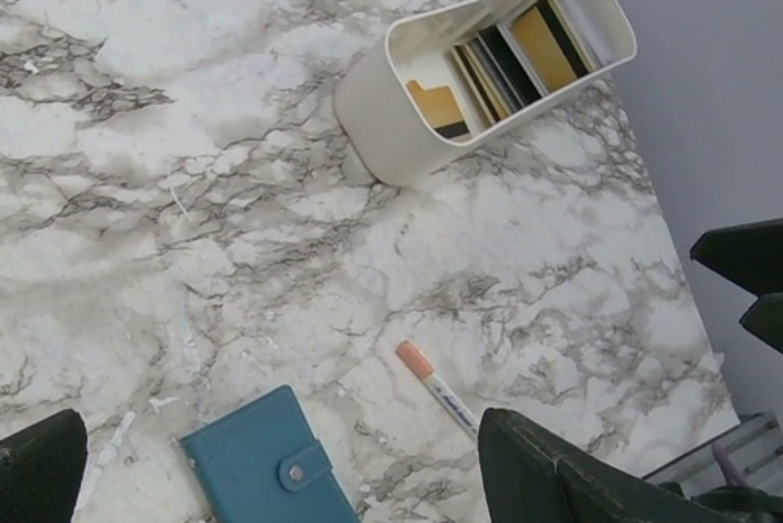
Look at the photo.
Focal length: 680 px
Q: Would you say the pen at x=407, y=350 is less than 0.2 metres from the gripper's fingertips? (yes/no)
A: no
